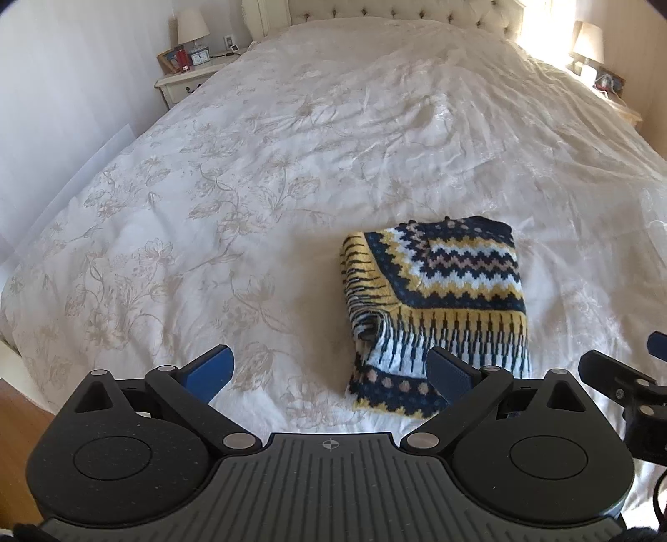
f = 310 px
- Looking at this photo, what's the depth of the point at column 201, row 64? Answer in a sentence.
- From where the picture was taken, the point at column 201, row 64 is about 139.3 cm away.
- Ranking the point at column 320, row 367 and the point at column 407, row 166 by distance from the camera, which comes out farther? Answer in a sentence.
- In terms of distance to the camera, between the point at column 320, row 367 and the point at column 407, row 166 the larger belongs to the point at column 407, row 166.
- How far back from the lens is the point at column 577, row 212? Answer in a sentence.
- Measured from the camera, the point at column 577, row 212 is 39.9 cm away.
